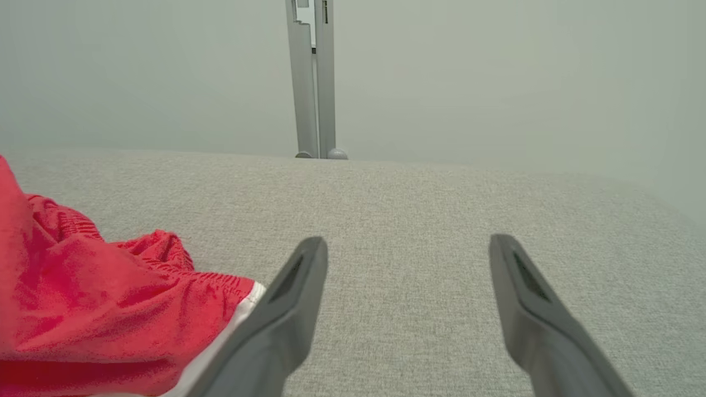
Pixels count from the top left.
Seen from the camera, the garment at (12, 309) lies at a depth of 182 mm.
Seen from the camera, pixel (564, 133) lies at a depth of 749 mm.
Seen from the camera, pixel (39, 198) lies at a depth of 271 mm.
